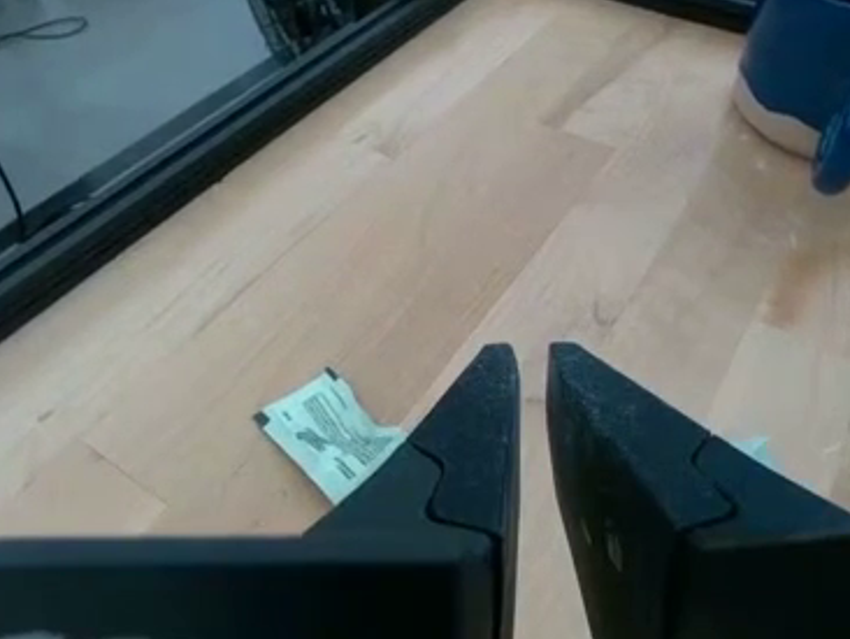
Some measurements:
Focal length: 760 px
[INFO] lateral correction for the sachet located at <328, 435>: left by 5.6 cm
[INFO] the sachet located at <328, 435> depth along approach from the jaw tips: 13.1 cm
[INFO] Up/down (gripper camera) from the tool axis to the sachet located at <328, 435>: down
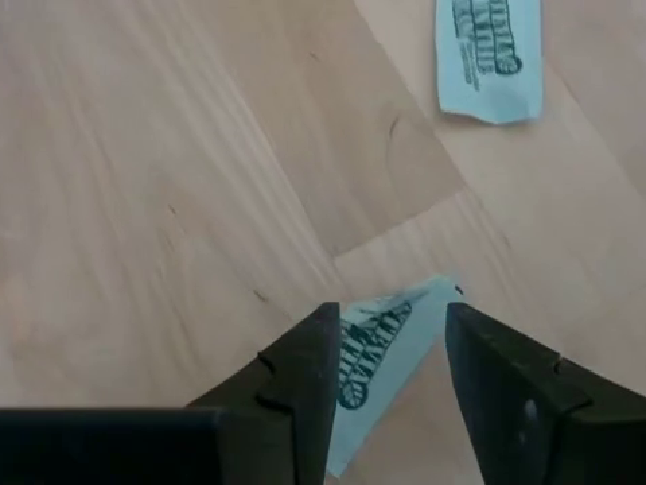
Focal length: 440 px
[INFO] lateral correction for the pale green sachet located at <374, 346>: left by 0.3 cm
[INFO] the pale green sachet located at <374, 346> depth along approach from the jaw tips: 1.1 cm
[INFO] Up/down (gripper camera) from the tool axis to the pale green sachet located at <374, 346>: down
